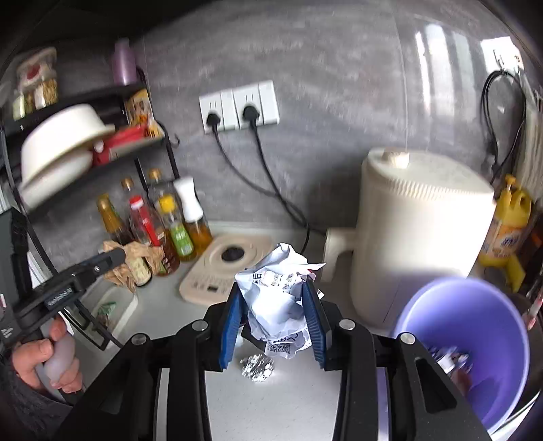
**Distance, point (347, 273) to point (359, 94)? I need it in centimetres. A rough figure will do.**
37 centimetres

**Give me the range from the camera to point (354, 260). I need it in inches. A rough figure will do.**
13 inches

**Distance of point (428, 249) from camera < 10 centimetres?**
no

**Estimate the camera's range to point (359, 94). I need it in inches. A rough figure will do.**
12 inches

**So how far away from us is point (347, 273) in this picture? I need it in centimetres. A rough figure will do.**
42 centimetres

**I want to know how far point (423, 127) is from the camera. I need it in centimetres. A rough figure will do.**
29 centimetres

